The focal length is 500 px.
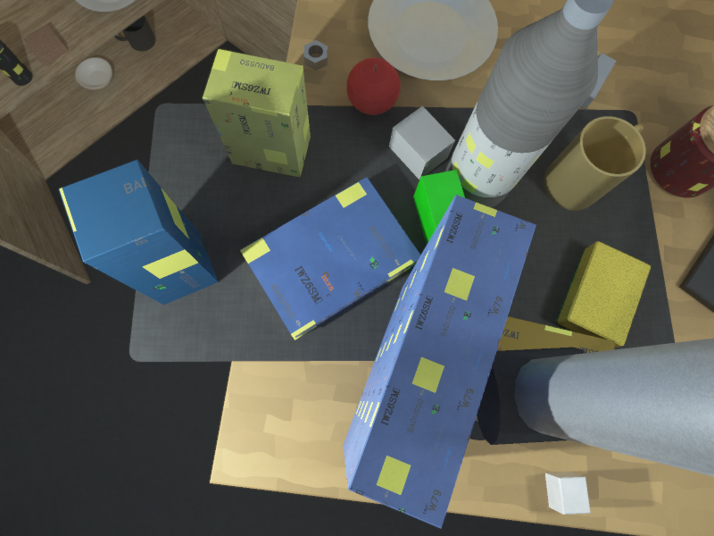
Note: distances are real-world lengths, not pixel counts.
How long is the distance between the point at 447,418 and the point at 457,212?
134 millimetres

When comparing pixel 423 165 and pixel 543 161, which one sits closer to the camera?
pixel 423 165

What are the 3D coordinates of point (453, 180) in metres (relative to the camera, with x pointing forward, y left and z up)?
(0.592, -0.116, 0.105)

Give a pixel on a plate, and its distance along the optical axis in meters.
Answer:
(434, 36), 0.717 meters

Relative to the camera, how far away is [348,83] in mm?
642

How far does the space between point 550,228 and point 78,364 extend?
1416 millimetres

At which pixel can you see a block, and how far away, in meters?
[420, 142], 0.619 meters

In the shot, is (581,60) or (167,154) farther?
(167,154)

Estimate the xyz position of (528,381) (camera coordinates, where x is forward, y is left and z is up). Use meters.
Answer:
(0.345, -0.120, -0.079)

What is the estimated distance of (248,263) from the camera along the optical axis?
0.595m

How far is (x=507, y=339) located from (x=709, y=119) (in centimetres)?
34.7

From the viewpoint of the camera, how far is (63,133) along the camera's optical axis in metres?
1.669

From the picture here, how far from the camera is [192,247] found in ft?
1.732

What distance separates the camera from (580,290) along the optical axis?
591 mm

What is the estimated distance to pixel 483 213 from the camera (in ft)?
1.099

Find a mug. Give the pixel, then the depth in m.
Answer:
[605, 152], 0.630 m

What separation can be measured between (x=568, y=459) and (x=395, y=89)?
19.57 inches

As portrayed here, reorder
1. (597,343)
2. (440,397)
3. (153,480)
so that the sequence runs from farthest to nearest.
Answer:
(153,480)
(597,343)
(440,397)

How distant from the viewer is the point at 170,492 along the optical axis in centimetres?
140.7

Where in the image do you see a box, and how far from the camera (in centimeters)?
[260, 111], 51.4 centimeters

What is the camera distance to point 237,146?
1.983 feet
